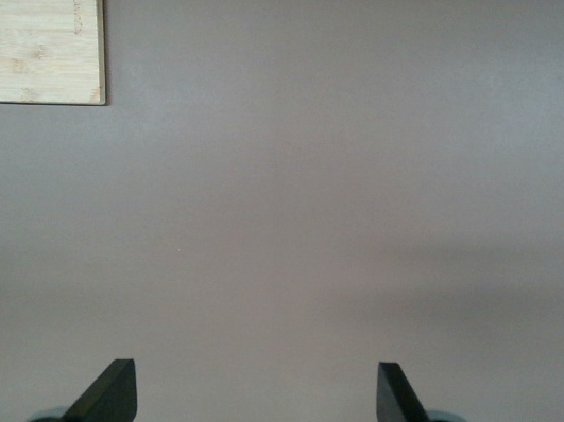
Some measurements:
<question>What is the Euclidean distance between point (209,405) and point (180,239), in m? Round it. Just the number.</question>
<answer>0.27</answer>
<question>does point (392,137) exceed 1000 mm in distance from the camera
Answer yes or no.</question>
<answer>No.</answer>
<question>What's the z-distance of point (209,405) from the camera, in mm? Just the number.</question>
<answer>630</answer>
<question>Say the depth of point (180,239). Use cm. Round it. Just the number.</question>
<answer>59</answer>
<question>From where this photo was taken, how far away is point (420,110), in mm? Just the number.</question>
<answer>554</answer>
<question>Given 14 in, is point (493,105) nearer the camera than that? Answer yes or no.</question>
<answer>No.</answer>
